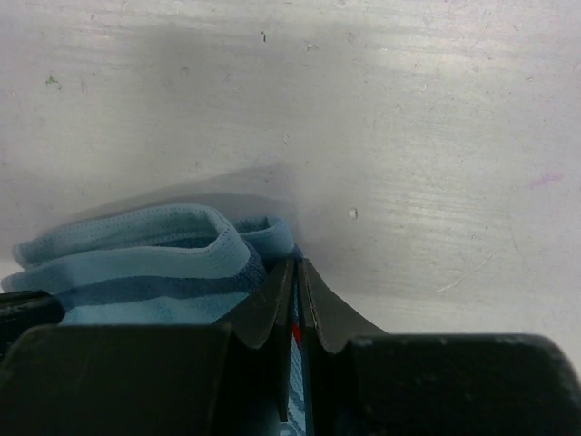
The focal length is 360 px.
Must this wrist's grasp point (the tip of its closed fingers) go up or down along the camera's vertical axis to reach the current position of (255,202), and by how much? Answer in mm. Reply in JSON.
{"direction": "up", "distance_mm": 27}

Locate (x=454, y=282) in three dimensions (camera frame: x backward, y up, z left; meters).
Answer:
(-0.159, -0.026, -0.070)

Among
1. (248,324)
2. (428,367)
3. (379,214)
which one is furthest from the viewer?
(379,214)

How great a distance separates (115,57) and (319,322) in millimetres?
125

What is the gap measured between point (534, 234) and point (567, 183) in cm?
2.4

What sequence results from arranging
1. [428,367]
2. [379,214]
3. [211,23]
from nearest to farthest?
[428,367]
[211,23]
[379,214]

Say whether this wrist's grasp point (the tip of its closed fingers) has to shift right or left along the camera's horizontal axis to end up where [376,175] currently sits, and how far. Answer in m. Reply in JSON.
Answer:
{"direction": "right", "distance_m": 0.033}

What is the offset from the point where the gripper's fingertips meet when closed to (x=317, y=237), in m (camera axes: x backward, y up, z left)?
(-0.007, 0.012, -0.010)

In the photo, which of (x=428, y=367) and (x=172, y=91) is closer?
(x=428, y=367)

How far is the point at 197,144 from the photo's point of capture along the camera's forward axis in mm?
145

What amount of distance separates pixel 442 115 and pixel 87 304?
0.569 feet

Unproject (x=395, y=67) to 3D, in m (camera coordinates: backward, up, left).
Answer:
(-0.128, 0.056, -0.035)

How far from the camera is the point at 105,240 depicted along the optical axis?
6.03 inches

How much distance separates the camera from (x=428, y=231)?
0.495 feet

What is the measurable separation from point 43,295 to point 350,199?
0.131 m

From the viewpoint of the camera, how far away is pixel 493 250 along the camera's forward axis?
15.2 cm

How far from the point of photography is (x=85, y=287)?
159mm

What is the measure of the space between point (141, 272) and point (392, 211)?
108 millimetres

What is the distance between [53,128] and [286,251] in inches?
4.34

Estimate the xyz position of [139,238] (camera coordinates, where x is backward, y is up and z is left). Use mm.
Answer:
(-150, -6, 67)

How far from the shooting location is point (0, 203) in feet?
0.537

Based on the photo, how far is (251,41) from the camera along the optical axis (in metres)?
0.129

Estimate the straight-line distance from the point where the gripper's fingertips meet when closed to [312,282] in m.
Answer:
0.038

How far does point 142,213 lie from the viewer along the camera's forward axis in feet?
0.480

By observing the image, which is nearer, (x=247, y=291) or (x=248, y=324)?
(x=248, y=324)

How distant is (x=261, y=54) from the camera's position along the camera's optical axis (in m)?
0.130

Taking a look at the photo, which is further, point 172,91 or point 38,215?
point 38,215
